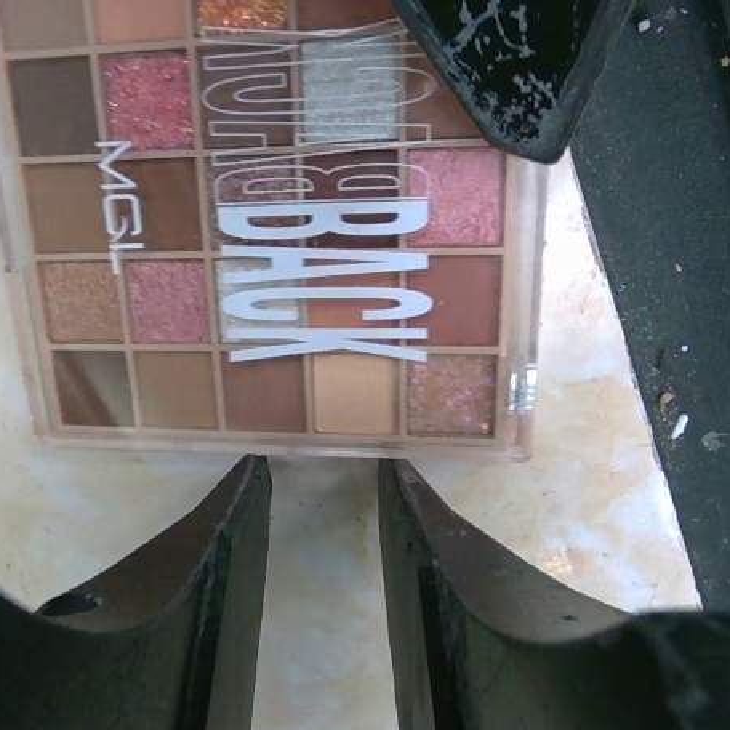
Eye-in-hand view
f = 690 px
Prompt: How far to the left or right of where the gripper is pointing is the eyeshadow palette seen at 274,240? (in cm)
Response: 1.0 centimeters left.

